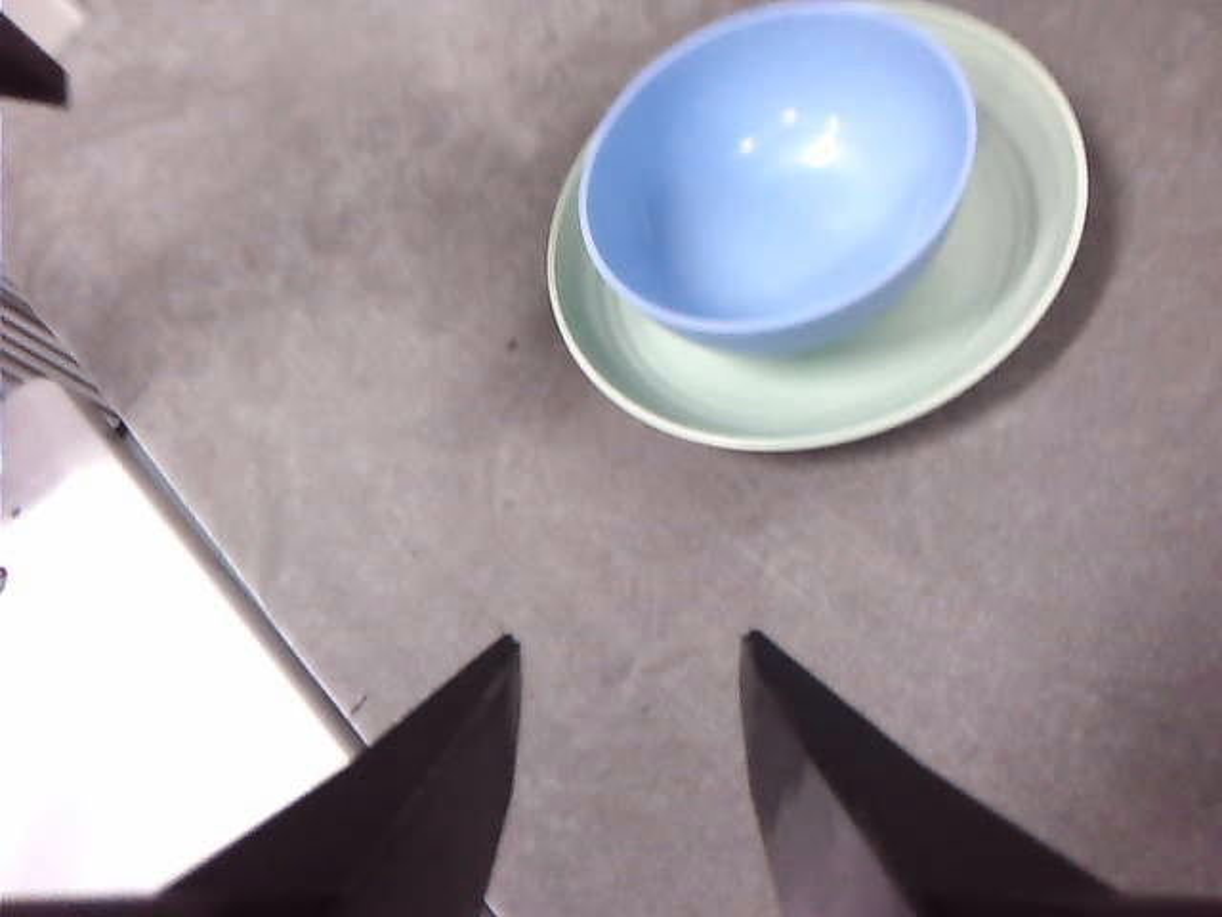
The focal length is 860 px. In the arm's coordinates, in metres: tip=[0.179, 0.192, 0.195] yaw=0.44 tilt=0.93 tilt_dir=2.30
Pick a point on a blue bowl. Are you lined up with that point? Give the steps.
Blue bowl: at (774, 180)
Where the gripper would land if it went straight down: (828, 809)
Gap right in the picture: about 0.010 m (measured parallel to the ground, though from here the point appears left of the landing spot)
Gap up in the picture: about 0.232 m
Picture right, in the arm's axes = (cos(yaw), sin(yaw)) = (cos(0.44), sin(0.44)) = (0.905, 0.426)
Picture up, in the arm's axes = (-sin(yaw), cos(yaw)) = (-0.426, 0.905)
Move = gap right * picture right + gap up * picture up = 0.010 * (0.905, 0.426) + 0.232 * (-0.426, 0.905) = (-0.090, 0.214) m
New position = tip + move = (0.179, 0.192) + (-0.090, 0.214) = (0.089, 0.406) m
Distance to move = sqrt((-0.090)^2 + 0.214^2) = 0.232 m
Lined up (within 0.02 m)? 0.232 >= 0.02, so no
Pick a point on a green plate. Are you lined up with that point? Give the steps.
Green plate: at (995, 277)
Where the gripper would land if it went straight down: (828, 809)
Gap right in the picture: about 0.080 m
Gap up in the picture: about 0.170 m
Picture right, in the arm's axes = (cos(yaw), sin(yaw)) = (cos(0.44), sin(0.44)) = (0.905, 0.426)
Picture up, in the arm's axes = (-sin(yaw), cos(yaw)) = (-0.426, 0.905)
Move = gap right * picture right + gap up * picture up = 0.080 * (0.905, 0.426) + 0.170 * (-0.426, 0.905) = (0.000, 0.188) m
New position = tip + move = (0.179, 0.192) + (0.000, 0.188) = (0.179, 0.380) m
Distance to move = sqrt(0.000^2 + 0.188^2) = 0.188 m
Lined up (within 0.02 m)? 0.188 >= 0.02, so no
